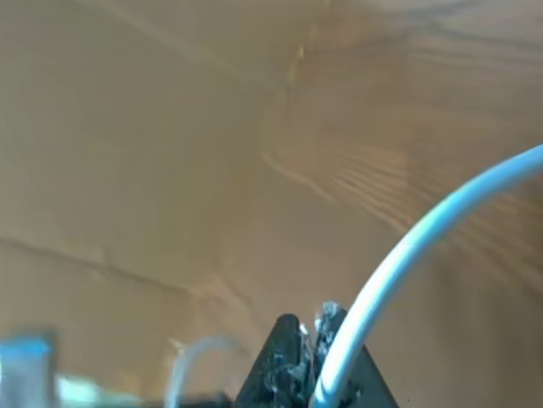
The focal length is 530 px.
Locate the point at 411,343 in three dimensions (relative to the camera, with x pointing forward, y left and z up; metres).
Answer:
(0.496, -0.132, -0.129)

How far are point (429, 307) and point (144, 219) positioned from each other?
0.548 metres

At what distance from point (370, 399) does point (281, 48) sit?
2.939ft

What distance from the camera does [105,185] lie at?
2.825 ft

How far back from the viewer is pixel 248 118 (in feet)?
3.022

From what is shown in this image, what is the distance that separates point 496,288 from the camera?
0.434 meters

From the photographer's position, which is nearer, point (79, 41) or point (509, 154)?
point (509, 154)

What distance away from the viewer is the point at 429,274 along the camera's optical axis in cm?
50.2

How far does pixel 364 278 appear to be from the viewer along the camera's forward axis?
23.04 inches

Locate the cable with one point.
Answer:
(473,191)

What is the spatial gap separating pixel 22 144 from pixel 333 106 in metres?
0.467

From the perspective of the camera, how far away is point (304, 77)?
89.3 cm

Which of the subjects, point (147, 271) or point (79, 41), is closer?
point (79, 41)

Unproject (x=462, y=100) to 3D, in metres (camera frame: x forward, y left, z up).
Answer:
(0.541, -0.201, 0.109)

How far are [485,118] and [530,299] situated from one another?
0.188m

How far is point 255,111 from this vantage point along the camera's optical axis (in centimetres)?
92.3

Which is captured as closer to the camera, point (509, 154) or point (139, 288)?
point (509, 154)

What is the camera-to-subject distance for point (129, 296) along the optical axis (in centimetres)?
92.4
